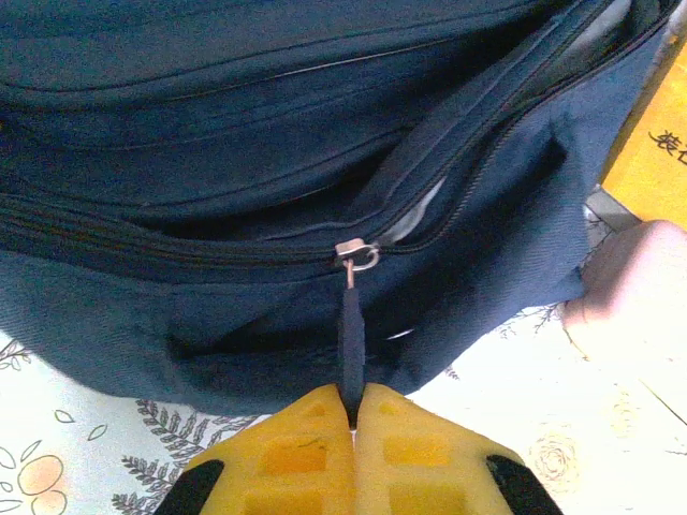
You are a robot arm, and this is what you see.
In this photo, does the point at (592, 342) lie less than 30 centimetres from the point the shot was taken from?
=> yep
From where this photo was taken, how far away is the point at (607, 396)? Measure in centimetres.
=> 19.1
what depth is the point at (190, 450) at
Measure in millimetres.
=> 148
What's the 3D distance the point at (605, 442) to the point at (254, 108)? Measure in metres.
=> 0.206
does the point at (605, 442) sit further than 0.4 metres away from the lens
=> nope
